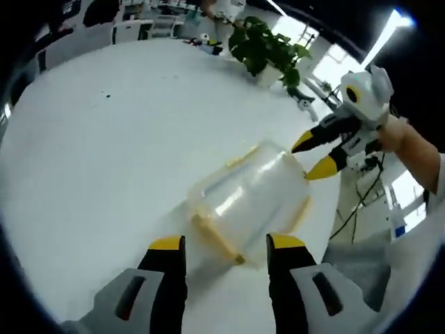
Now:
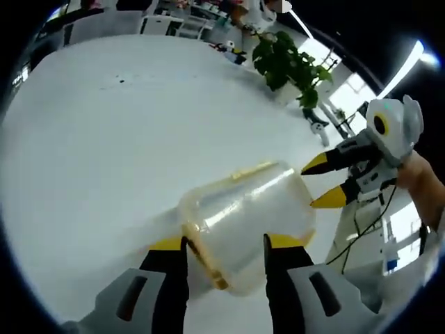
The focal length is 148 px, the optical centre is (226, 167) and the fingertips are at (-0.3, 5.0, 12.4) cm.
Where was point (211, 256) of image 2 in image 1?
[224, 238]
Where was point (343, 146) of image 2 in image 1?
[326, 121]
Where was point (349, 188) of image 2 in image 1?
[337, 156]
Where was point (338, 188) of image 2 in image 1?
[327, 158]
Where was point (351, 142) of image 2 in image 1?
[332, 117]
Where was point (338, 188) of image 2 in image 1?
[328, 157]
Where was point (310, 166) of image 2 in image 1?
[298, 144]
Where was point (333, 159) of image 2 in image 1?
[318, 134]
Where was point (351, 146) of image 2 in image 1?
[333, 120]
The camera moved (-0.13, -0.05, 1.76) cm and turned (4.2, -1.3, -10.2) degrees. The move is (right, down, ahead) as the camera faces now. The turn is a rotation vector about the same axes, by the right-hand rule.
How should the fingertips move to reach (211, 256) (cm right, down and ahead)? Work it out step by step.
Same point in image 1: (224, 238)
Lens distortion: too large to triangulate
Depth by eye ~ 9.5 cm
Right of the camera ~ -1.1 cm
Down from the camera ~ 6.6 cm
Offset = (right, down, depth) - fingertips = (-1.1, 6.6, 9.5) - (-0.3, 5.0, 12.4) = (-0.8, 1.6, -2.9) cm
Between the fingers? maybe
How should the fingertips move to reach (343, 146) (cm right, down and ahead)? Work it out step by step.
Same point in image 1: (326, 121)
Lens distortion: too large to triangulate
Depth by eye ~ 16.5 cm
Right of the camera ~ 17.4 cm
Down from the camera ~ -3.1 cm
Offset = (right, down, depth) - fingertips = (17.4, -3.1, 16.5) - (-0.3, 5.0, 12.4) = (17.7, -8.1, 4.1) cm
Between the fingers? no
